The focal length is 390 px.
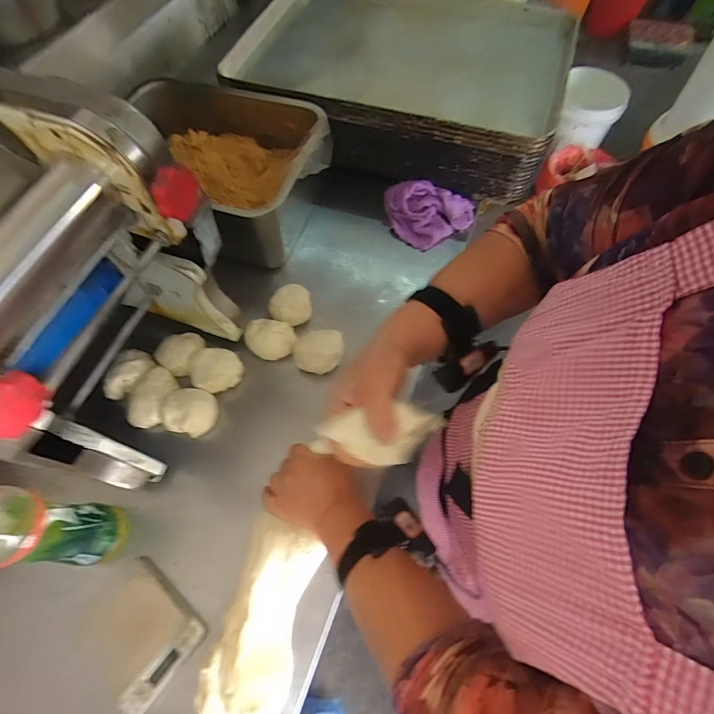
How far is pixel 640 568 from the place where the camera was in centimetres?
18.3

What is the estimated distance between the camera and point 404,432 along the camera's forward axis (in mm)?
341

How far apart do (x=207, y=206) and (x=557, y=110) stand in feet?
2.01

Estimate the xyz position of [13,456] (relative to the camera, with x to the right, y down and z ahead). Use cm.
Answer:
(-26.8, 7.8, 30.1)

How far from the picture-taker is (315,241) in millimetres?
713

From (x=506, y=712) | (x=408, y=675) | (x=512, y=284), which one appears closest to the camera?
(x=506, y=712)

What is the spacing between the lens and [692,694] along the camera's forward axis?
0.15m

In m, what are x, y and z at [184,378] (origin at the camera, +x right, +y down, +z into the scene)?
(-0.269, 0.034, 0.605)

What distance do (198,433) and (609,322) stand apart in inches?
19.78

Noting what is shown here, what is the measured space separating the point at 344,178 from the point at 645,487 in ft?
2.51

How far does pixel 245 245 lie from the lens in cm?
64.7

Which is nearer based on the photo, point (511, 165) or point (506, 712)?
point (506, 712)

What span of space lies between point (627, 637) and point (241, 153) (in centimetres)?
76.1

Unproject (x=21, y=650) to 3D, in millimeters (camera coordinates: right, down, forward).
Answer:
(-400, 349, 456)

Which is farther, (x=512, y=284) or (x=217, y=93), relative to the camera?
(x=217, y=93)

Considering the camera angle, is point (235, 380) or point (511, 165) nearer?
point (235, 380)

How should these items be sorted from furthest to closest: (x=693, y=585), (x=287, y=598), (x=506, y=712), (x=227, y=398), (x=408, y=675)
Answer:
1. (x=227, y=398)
2. (x=287, y=598)
3. (x=408, y=675)
4. (x=506, y=712)
5. (x=693, y=585)

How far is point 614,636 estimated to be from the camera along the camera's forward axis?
183 mm

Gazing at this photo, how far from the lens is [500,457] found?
27.2cm

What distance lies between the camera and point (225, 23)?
108.7cm

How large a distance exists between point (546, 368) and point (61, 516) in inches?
19.07

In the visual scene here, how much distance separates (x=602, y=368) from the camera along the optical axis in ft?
0.81

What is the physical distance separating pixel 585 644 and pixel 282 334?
19.43 inches
